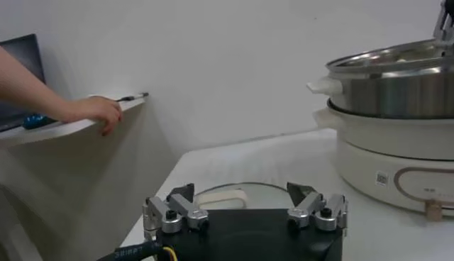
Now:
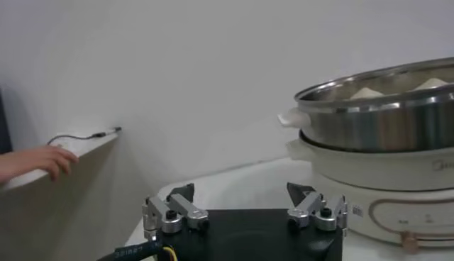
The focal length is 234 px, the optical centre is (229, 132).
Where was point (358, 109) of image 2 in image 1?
[394, 74]
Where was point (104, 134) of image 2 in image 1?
[133, 98]
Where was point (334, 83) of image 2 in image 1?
[368, 54]
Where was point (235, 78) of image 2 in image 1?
[263, 48]
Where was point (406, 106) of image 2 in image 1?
[448, 71]
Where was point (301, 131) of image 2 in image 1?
[330, 101]
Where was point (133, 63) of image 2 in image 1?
[163, 29]
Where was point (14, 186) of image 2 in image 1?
[60, 134]
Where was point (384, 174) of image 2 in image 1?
[414, 141]
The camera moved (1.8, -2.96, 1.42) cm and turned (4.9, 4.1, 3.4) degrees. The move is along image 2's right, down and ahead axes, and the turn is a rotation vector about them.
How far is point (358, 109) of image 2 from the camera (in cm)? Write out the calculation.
Match in image 1: (394, 74)
Lens distortion: small
Without the rotation = (394, 74) rotated by (-4.9, -4.1, -3.4) degrees = (365, 88)
Shift in y = 88 - 109 = -21 px
Pixels from centre = 88 - 132 = -44 px
Depth = (focal length × move down - pixels from centre × move ahead) / shift = (234 × (-2.96) - (-44) × 1.42) / (-21) = (-692.64 - (-62.48)) / (-21) = -630.16 / (-21) = 30.0 cm
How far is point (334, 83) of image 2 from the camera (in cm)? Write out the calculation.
Match in image 1: (368, 54)
Lens distortion: small
Without the rotation = (368, 54) rotated by (-4.9, -4.1, -3.4) degrees = (339, 71)
Shift in y = 71 - 83 = -12 px
Pixels from centre = 71 - 132 = -61 px
Depth = (focal length × move down - pixels from centre × move ahead) / shift = (234 × (-2.96) - (-61) × 1.42) / (-12) = (-692.64 - (-86.62)) / (-12) = -606.02 / (-12) = 50.5 cm
